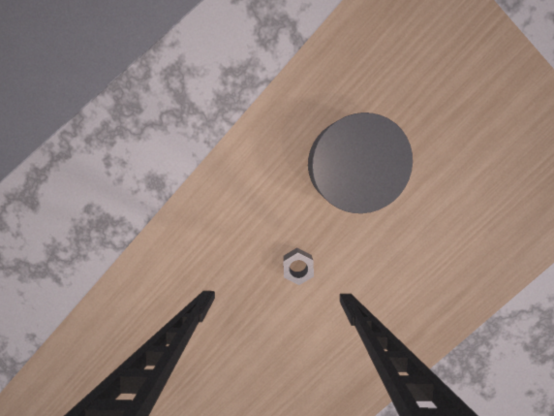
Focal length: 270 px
1. Camera distance of the spot at pixel x=526, y=76 (centimetres)?
Roughly 16.2 centimetres from the viewpoint.
2. camera to the cylinder located at x=360, y=163 distance pls
In centimetres, please.
Looks like 14.9 centimetres.
3. What depth would a depth sensor at the camera report for the spot at pixel x=15, y=258 (centimetres)?
The spot at pixel x=15, y=258 sits about 18.6 centimetres away.
4. The spot at pixel x=257, y=265 and the spot at pixel x=38, y=113: which one is nearer to the camera?
It's the spot at pixel x=257, y=265.
